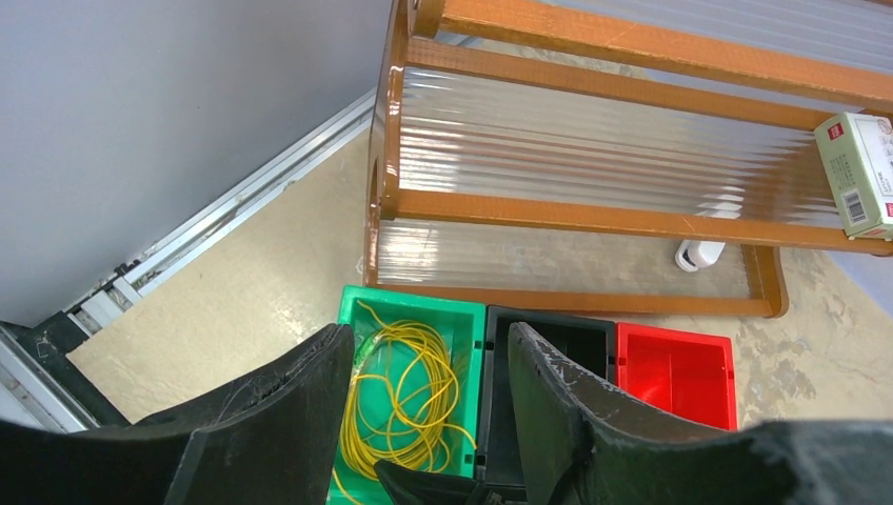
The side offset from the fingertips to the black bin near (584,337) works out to 5.1 in right.
